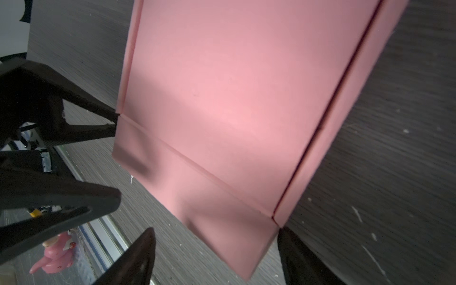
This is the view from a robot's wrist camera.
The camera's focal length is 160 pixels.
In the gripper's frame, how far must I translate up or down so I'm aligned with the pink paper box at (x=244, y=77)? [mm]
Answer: up 79 mm
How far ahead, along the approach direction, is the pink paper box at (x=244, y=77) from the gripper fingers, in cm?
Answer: 2.7 cm
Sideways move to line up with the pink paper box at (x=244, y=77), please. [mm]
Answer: right 15 mm
